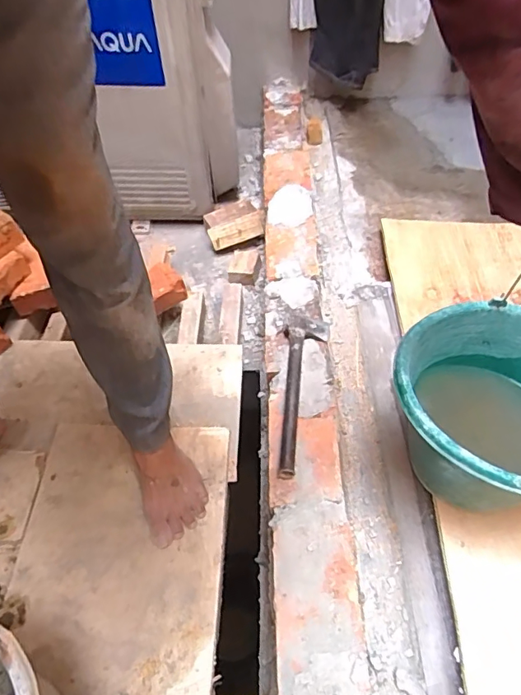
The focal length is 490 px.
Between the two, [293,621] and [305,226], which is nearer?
[293,621]

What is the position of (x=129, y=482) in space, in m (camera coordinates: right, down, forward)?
(-0.209, 0.220, 0.790)

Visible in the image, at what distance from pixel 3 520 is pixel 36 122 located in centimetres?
58.2

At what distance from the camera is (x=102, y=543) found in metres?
0.727

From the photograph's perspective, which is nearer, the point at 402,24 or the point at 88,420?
the point at 88,420

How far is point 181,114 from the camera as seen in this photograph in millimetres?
1075

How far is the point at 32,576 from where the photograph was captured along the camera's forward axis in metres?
0.699

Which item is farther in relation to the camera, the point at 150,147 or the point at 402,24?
the point at 402,24

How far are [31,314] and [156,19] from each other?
0.586 meters

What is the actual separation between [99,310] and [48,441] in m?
0.379

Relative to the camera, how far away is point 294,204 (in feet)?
3.357

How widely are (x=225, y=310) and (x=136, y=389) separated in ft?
1.286

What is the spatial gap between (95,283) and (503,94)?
420 millimetres

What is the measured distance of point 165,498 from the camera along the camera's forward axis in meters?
0.737

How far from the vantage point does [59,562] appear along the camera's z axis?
0.713 m

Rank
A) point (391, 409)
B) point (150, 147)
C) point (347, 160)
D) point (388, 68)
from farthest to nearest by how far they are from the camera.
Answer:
1. point (388, 68)
2. point (347, 160)
3. point (150, 147)
4. point (391, 409)

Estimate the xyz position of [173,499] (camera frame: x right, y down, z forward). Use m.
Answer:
(-0.132, 0.234, 0.741)

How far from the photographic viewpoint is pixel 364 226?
1.091 meters

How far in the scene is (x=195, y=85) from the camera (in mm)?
1045

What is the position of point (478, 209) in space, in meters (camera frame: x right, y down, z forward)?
(0.496, -0.307, 1.120)

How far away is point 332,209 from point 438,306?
0.393 m

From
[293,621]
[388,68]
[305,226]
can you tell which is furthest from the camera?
[388,68]

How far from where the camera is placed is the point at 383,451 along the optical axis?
74.7 centimetres
